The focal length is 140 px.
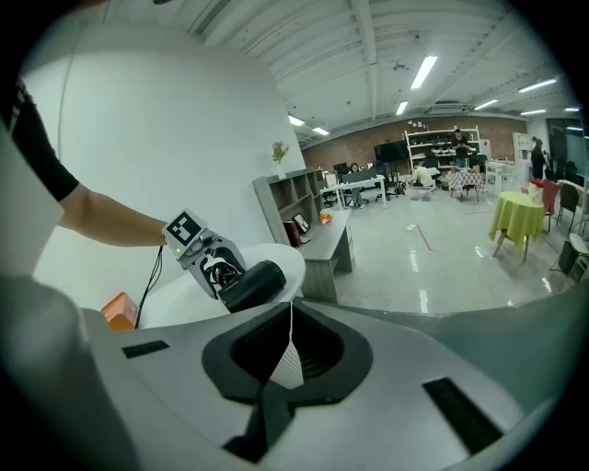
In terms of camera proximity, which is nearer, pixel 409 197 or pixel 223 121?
pixel 223 121

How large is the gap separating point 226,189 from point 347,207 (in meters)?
3.785

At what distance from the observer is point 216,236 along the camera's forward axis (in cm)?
31.5

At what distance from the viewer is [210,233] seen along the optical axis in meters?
0.296

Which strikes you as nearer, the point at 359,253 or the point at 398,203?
the point at 359,253

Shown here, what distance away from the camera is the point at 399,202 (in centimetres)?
315.7

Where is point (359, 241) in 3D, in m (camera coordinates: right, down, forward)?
(1.136, 0.150, 2.252)

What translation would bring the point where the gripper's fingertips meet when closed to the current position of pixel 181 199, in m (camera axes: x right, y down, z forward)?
(-0.544, -0.220, 0.468)

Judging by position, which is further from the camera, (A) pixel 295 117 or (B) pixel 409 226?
(A) pixel 295 117

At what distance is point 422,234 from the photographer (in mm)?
1777

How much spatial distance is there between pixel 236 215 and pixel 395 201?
13.733ft

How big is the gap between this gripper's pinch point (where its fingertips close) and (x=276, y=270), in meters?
0.160

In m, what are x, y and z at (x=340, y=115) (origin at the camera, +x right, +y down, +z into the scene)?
(1.480, -3.623, 3.428)

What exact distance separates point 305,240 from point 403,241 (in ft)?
5.594

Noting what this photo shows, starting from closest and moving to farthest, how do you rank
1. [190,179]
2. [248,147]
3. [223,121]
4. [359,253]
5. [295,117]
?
1. [190,179]
2. [223,121]
3. [248,147]
4. [359,253]
5. [295,117]

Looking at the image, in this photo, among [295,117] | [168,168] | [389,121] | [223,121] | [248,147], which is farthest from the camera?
[389,121]

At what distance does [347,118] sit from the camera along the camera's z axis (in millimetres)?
3680

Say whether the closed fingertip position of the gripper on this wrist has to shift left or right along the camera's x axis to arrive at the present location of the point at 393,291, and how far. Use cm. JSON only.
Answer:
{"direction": "right", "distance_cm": 105.2}

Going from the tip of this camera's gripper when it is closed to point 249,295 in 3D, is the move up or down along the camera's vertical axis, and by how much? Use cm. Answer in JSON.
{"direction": "down", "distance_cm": 5.9}

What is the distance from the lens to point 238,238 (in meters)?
0.853

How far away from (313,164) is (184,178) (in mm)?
5558

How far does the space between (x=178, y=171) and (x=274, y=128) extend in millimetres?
1057

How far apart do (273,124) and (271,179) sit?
68.4 cm

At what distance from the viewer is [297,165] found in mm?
1514

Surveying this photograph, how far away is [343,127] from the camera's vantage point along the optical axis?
14.061 feet

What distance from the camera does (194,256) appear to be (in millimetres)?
270

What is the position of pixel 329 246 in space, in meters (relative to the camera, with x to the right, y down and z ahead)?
(0.273, 0.108, 1.033)
